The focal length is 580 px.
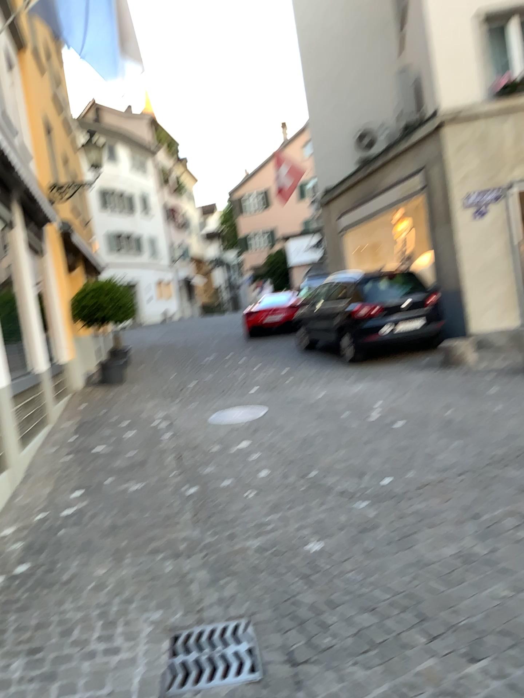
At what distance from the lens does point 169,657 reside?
8.15 ft

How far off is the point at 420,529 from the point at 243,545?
1056 millimetres

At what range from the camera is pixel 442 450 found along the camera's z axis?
191 inches

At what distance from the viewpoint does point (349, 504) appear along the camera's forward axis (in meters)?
3.94

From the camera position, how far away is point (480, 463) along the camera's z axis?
4.41 meters

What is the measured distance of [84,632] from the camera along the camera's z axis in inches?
107

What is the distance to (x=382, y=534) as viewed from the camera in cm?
339

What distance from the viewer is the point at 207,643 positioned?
256cm

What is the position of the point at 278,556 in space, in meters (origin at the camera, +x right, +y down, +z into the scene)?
(0.10, 1.22, 3.28)

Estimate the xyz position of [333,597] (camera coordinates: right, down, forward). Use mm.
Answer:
(342, 1213, 2746)

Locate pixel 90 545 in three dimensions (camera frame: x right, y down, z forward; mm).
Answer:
(-1100, 1315, 3734)

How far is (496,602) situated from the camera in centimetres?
255

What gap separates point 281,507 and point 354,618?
1529 millimetres

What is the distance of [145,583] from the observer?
316 centimetres
